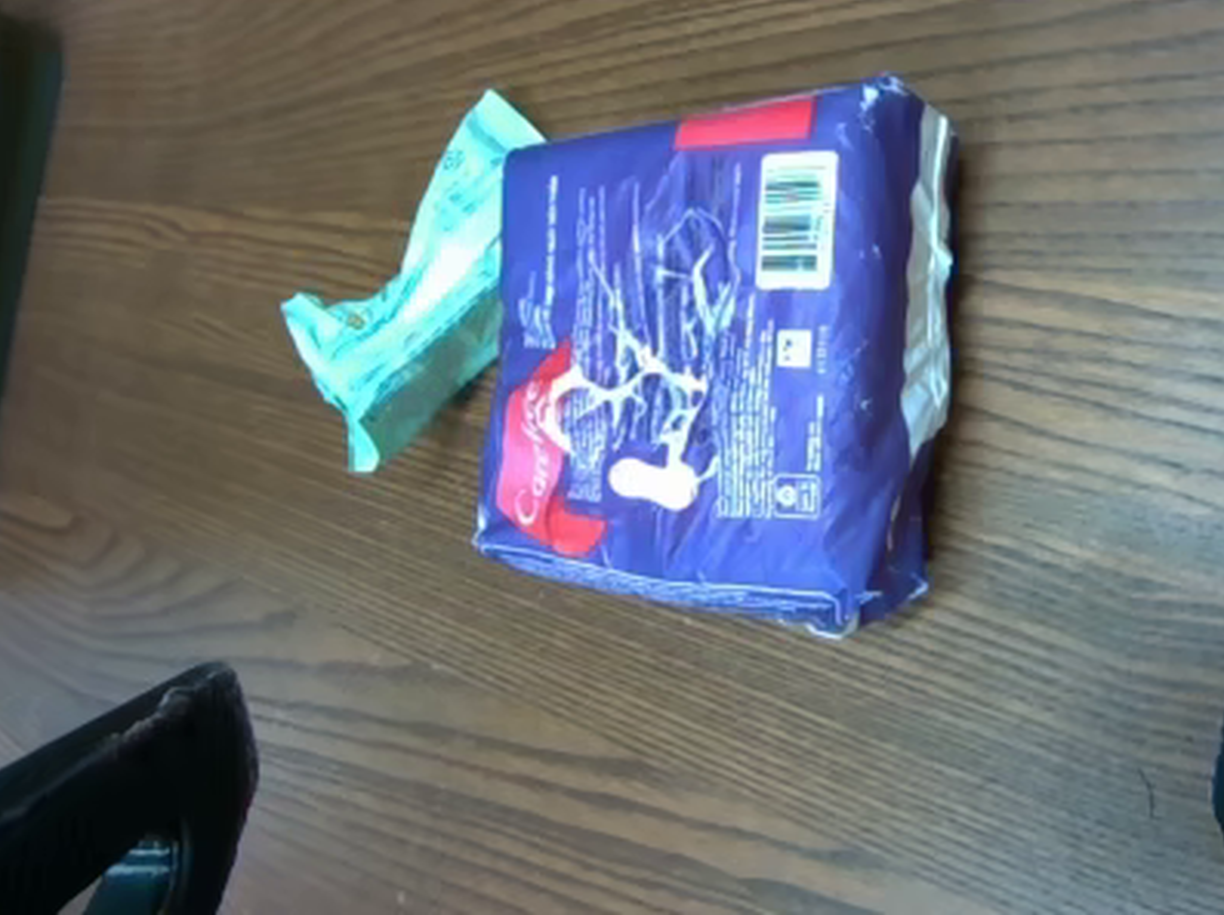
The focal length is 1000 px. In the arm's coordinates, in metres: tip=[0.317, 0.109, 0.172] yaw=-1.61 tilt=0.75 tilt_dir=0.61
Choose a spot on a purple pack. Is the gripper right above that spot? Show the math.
Purple pack: at (719, 411)
Where the gripper would land: (1085, 587)
Error right in the picture: about -0.073 m
Error up in the picture: about 0.043 m
Picture right, in the arm's axes = (cos(yaw), sin(yaw)) = (cos(-1.61), sin(-1.61)) = (-0.039, -0.999)
Picture up, in the arm's axes = (-sin(yaw), cos(yaw)) = (0.999, -0.039)
Move = error right * picture right + error up * picture up = -0.073 * (-0.039, -0.999) + 0.043 * (0.999, -0.039) = (0.046, 0.071) m
New position = tip + move = (0.317, 0.109) + (0.046, 0.071) = (0.363, 0.180) m
Distance to move = sqrt(0.046^2 + 0.071^2) = 0.085 m
Lined up (within 0.02 m)? 0.085 >= 0.02, so no
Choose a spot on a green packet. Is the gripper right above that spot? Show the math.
Green packet: at (399, 346)
Where the gripper would land: (1085, 587)
Error right in the picture: about -0.213 m
Error up in the picture: about 0.073 m
Picture right, in the arm's axes = (cos(yaw), sin(yaw)) = (cos(-1.61), sin(-1.61)) = (-0.039, -0.999)
Picture up, in the arm's axes = (-sin(yaw), cos(yaw)) = (0.999, -0.039)
Move = error right * picture right + error up * picture up = -0.213 * (-0.039, -0.999) + 0.073 * (0.999, -0.039) = (0.081, 0.210) m
New position = tip + move = (0.317, 0.109) + (0.081, 0.210) = (0.398, 0.319) m
Distance to move = sqrt(0.081^2 + 0.210^2) = 0.225 m
Lined up (within 0.02 m)? 0.225 >= 0.02, so no
